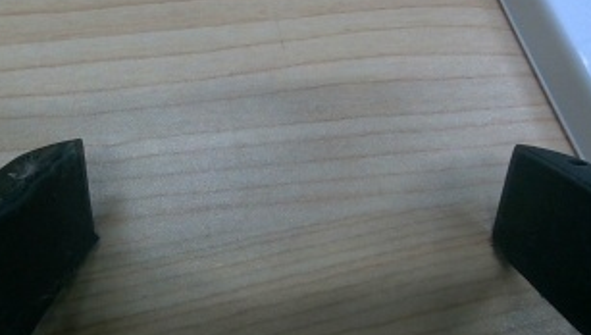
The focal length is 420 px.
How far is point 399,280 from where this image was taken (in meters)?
0.097

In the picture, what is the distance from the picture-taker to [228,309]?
91mm

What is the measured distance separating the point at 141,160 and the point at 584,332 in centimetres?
9.4

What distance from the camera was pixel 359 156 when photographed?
0.351 feet

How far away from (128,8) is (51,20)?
2.3 cm

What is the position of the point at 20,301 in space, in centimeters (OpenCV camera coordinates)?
(-4.2, 2.1, 6.1)

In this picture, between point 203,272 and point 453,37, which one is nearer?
point 203,272

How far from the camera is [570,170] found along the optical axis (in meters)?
0.075

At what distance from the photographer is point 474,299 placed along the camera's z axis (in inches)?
3.81

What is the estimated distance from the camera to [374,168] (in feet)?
0.348

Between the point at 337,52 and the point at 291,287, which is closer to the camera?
the point at 291,287

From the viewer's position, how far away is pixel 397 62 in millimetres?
119

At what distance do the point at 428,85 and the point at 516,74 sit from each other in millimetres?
26

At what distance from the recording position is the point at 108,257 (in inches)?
3.63

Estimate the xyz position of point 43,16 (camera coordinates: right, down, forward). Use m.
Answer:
(-0.075, -0.045, 0.114)

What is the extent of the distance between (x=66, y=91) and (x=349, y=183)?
78 mm

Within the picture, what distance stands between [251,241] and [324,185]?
2.2 centimetres

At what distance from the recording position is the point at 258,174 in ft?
0.337

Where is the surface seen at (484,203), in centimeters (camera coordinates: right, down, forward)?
(4.5, 0.8, 10.6)
